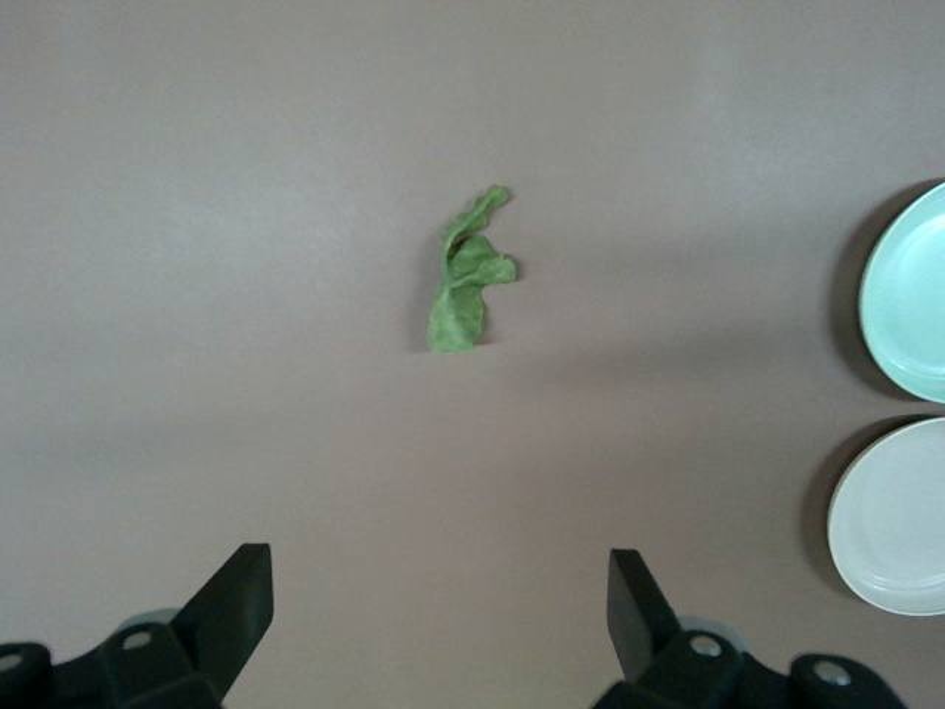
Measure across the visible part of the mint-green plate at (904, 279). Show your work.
Real size: about 14.7 cm
Edges: (902, 214), (902, 386)
Size in pixels = 386 - 214 = 172 px
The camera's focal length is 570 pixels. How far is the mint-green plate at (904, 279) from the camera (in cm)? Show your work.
Distance = focal length * real size / size in pixels = 570 * 14.7 / 172 = 48.7 cm
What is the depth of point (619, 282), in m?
0.497
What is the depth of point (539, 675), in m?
0.578
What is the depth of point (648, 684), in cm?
9.5
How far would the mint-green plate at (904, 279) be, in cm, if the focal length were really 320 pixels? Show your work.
Distance = focal length * real size / size in pixels = 320 * 14.7 / 172 = 27.3 cm
